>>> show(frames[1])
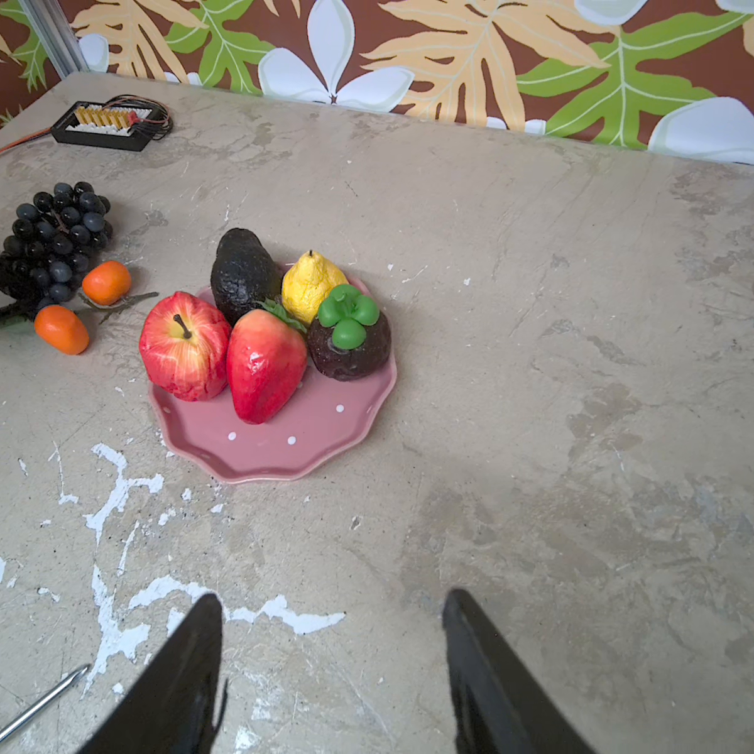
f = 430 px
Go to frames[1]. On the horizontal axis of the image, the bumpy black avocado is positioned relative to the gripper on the left.
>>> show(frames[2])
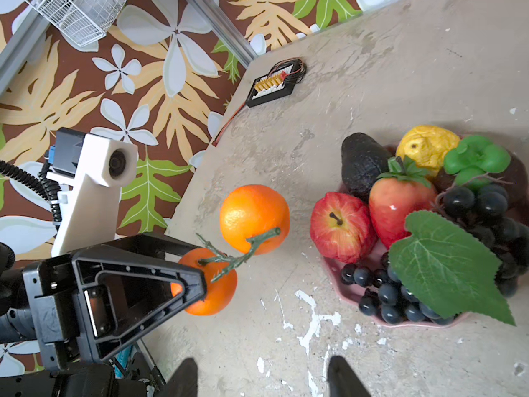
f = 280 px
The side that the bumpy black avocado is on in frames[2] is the right.
